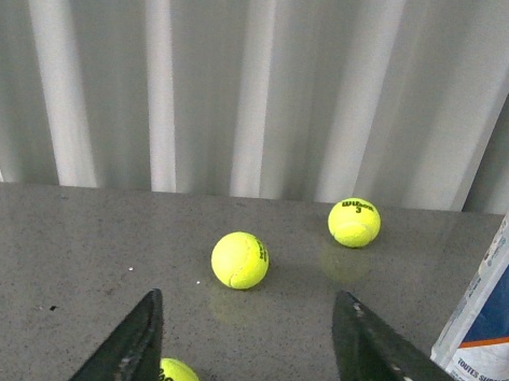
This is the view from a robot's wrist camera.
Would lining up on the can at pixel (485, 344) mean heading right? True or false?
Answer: True
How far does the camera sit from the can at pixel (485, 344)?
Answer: 329 mm
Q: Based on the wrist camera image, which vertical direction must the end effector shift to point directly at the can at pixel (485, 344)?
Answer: Down
